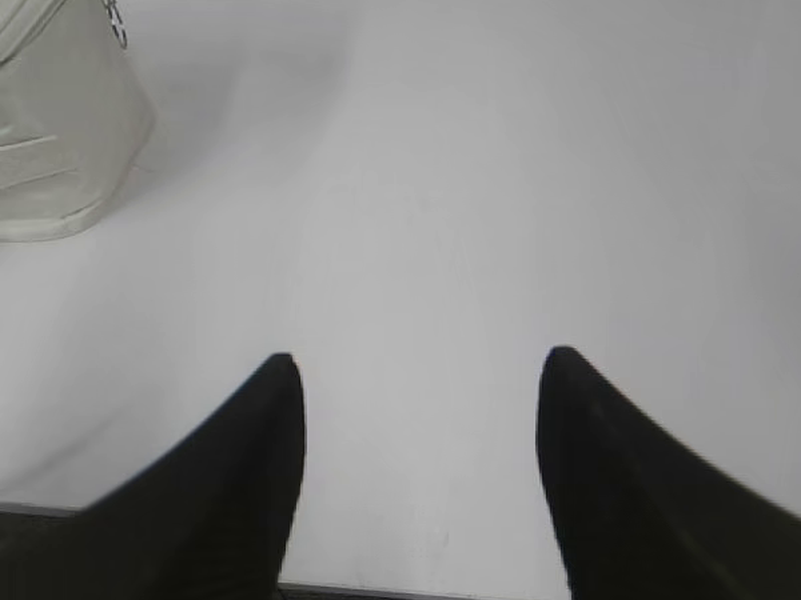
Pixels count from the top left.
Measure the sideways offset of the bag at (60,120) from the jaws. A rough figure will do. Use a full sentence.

Compared with the fingertips, the bag at (60,120) sits off to the side by 7 inches to the left.

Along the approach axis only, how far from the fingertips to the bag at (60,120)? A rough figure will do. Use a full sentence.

Depth-wise, along the approach, the bag at (60,120) lies in front of the fingers by 10 inches.

